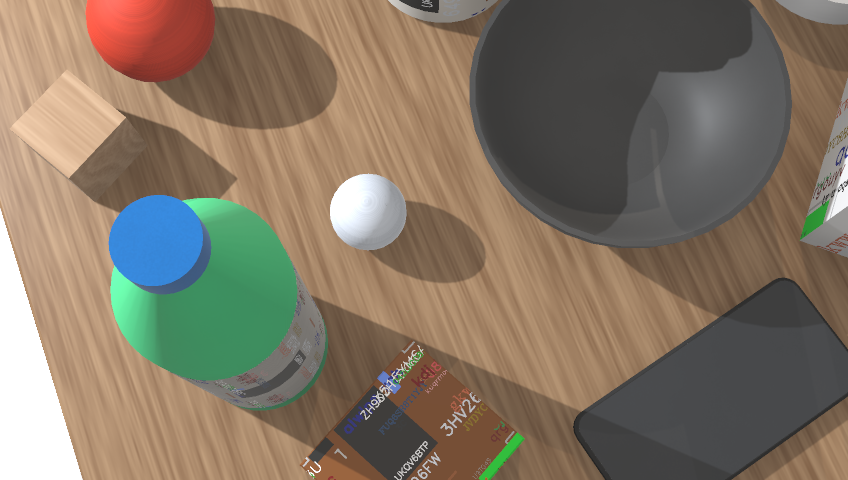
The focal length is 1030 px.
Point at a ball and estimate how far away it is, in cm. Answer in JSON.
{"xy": [368, 212], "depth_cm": 51.6}
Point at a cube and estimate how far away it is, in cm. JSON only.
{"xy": [80, 135], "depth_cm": 52.3}
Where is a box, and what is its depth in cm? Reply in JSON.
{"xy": [414, 429], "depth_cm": 50.0}
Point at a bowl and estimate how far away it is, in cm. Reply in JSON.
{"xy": [630, 113], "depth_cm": 56.6}
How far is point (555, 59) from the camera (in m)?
0.566
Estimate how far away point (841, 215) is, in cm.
50.0
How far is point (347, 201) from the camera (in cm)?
51.9
